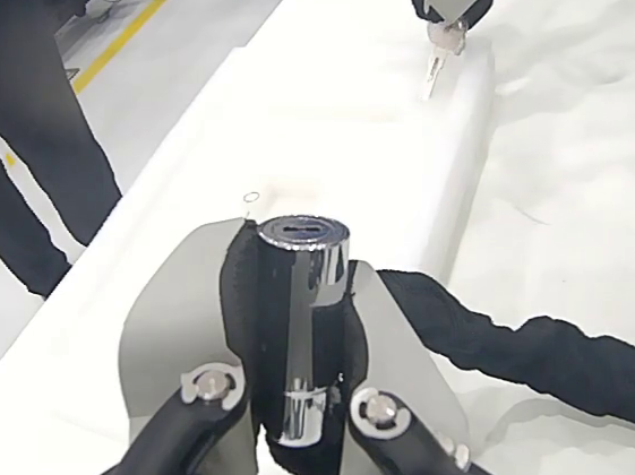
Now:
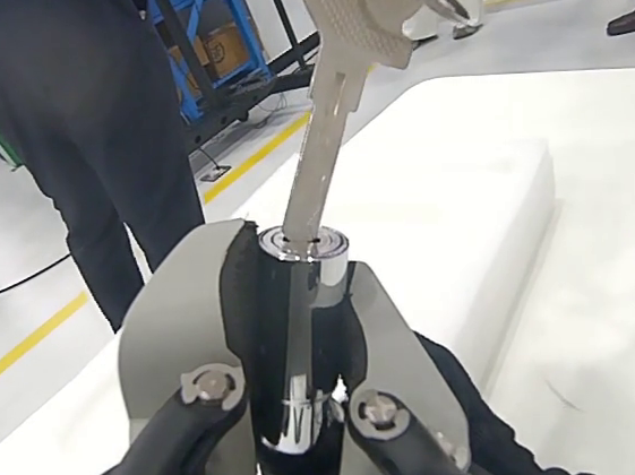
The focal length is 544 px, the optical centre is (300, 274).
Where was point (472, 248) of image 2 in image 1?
[445, 106]
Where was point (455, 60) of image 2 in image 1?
out of view
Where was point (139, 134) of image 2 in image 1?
[5, 33]
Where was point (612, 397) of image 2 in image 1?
[574, 212]
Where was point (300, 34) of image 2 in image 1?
out of view
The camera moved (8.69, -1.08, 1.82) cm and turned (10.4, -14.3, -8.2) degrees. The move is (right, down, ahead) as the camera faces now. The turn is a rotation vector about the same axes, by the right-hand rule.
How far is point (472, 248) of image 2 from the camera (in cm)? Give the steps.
Same point in image 1: (445, 106)
Lens distortion: small
With the camera's turn undone = (445, 106) rotated by (-10.4, 14.3, 8.2) degrees = (613, 231)
Shift in x = 613 - 472 = 141 px
Pixels from centre = 613 - 300 = 313 px
Depth = (focal length * move right - pixels from centre * move ahead) / shift = (544 * 8.69 - 313 * 1.82) / 141 = (4727.36 - 569.66) / 141 = 4157.7 / 141 = 29.5 cm
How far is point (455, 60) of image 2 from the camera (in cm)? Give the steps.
Same point in image 1: out of view, so can't triangulate
Depth ≈ 237.5 cm
